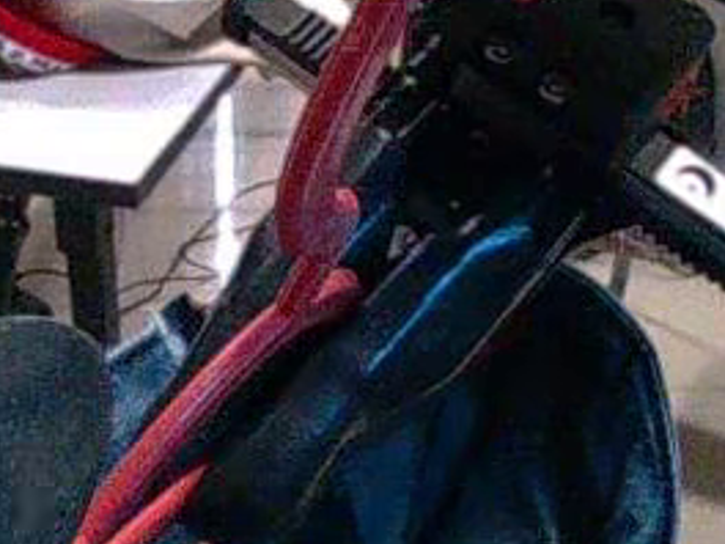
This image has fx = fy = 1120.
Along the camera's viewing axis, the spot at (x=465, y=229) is 15 centimeters out.
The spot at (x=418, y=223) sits 15 centimeters from the camera.
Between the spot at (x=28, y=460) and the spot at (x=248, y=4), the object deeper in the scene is the spot at (x=248, y=4).
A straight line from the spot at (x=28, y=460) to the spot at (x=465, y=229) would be 8 centimeters long.
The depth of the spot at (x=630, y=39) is 15 centimeters.
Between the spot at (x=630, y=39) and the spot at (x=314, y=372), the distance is 6 centimeters.
